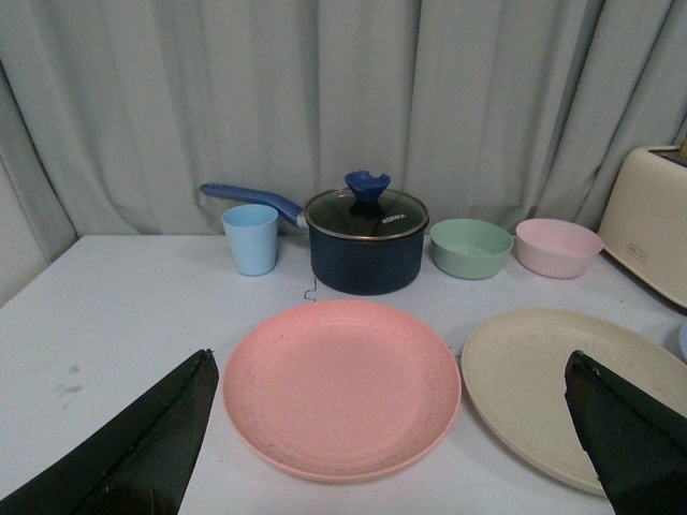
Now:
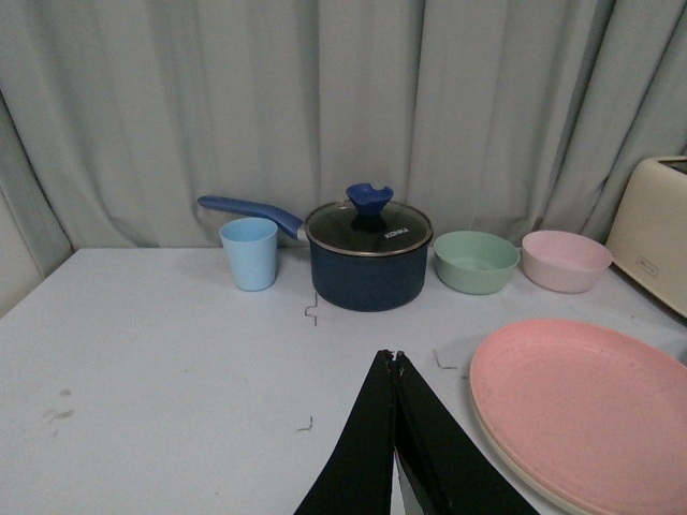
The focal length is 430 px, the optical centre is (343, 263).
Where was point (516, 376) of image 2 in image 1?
[507, 354]
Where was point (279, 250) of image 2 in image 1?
[280, 236]
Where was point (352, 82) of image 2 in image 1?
[351, 71]
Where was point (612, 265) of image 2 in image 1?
[602, 251]
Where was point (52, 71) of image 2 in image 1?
[58, 59]
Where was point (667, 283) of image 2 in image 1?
[654, 269]
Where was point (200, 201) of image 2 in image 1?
[202, 188]
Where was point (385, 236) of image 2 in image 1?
[382, 221]
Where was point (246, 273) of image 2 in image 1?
[247, 258]
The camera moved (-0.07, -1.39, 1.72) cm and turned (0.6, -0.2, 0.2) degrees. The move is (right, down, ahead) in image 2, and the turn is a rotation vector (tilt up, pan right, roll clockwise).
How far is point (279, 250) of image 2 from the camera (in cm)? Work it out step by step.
Same point in image 1: (280, 236)
Lens distortion: small
Corrected for the turn = (280, 236) rotated by (-0.6, 0.2, -0.2) degrees = (281, 241)
Parallax in y = 241 - 250 = -9 px, too small to triangulate
Depth by eye ≈ 70.5 cm
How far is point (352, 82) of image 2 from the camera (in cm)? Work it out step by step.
Same point in image 1: (351, 71)
Lens distortion: small
Corrected for the turn = (351, 71) rotated by (-0.6, 0.2, -0.2) degrees = (352, 76)
Parallax in y = 76 - 82 = -6 px, too small to triangulate
Depth by eye ≈ 54.7 cm
